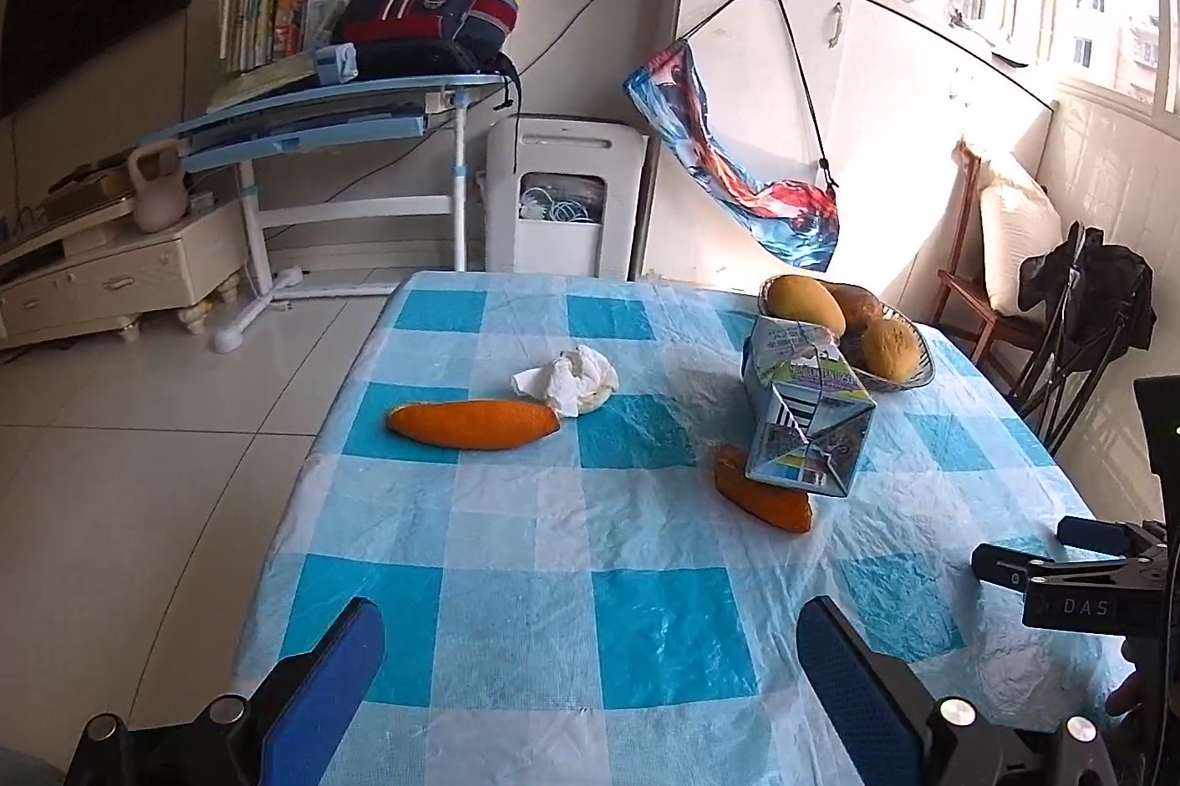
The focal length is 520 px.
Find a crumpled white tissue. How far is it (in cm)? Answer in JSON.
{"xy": [570, 382], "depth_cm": 25.0}
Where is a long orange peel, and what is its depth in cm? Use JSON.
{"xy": [474, 423], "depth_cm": 22.4}
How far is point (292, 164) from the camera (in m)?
1.108
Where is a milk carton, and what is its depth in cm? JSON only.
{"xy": [806, 419], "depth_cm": 18.2}
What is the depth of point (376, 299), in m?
1.244
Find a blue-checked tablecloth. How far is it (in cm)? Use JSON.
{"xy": [557, 585], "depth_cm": 18.5}
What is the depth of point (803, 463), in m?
0.188
